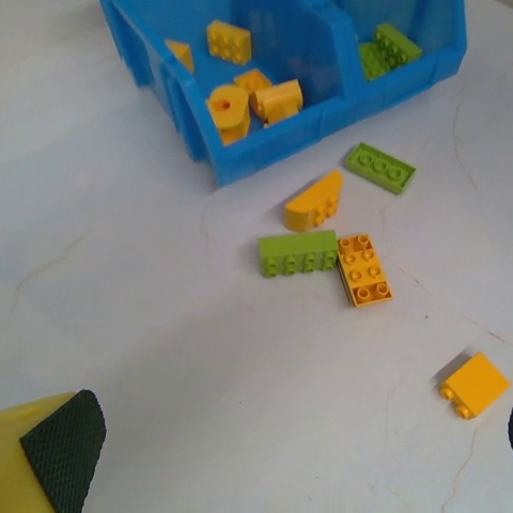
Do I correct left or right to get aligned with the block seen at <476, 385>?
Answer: right
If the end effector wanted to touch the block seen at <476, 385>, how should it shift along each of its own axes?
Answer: right by 12.7 cm, then down by 14.4 cm, then forward by 16.4 cm
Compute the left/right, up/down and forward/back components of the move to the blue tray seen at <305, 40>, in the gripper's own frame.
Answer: right by 0.3 cm, then up by 8.5 cm, then forward by 38.5 cm
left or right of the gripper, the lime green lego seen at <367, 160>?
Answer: right
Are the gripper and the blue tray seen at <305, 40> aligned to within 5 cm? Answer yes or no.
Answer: no
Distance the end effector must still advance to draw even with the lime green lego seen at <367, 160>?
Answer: about 35.1 cm
